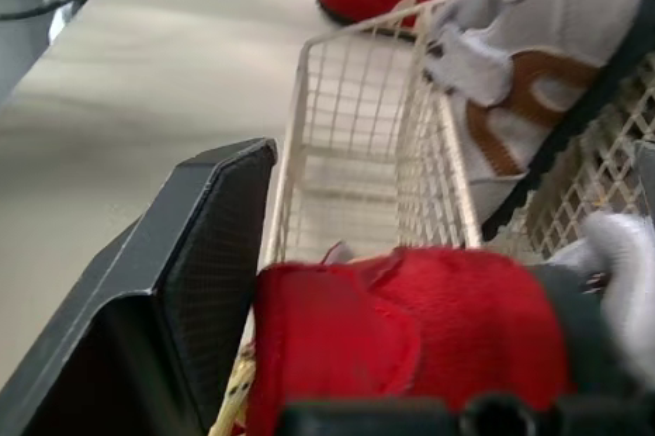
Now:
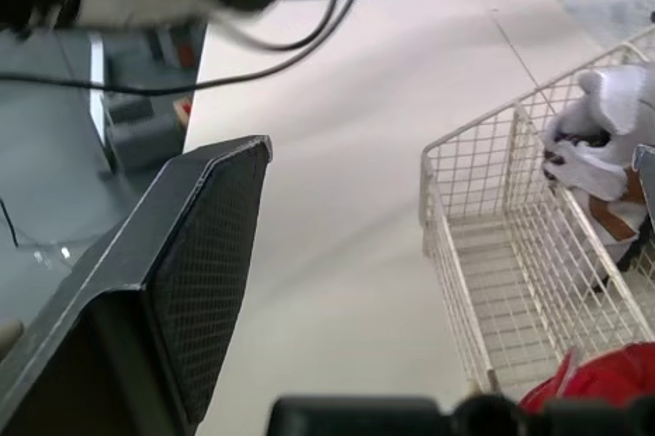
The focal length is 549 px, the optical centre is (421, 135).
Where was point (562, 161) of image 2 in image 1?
[443, 49]
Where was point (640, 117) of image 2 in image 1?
out of view
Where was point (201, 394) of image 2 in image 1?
on the gripper
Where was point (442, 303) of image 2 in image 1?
[286, 239]
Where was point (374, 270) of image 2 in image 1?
hidden
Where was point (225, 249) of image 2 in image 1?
on the gripper
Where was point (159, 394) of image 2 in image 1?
on the gripper
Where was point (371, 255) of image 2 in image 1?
hidden
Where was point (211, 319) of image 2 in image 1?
on the gripper
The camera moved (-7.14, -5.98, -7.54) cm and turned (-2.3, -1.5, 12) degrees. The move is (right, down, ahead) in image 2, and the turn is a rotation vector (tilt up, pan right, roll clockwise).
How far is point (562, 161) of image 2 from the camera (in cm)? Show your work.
Same point in image 1: (443, 49)
Lens distortion: small
Corrected for the turn = (443, 49) rotated by (2.3, 1.5, -12) degrees = (437, 22)
Parallax in y = 22 - 161 = -139 px
Pixels from centre = 22 - 135 = -113 px
Depth = (focal length * move down - pixels from centre * move ahead) / parallax = (549 * (-5.98) - (-113) * (-7.54)) / (-139) = (-3283.02 - 852.02) / (-139) = -4135.04 / (-139) = 29.7 cm
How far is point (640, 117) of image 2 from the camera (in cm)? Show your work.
Same point in image 1: out of view, so can't triangulate
Estimated depth: about 25.7 cm
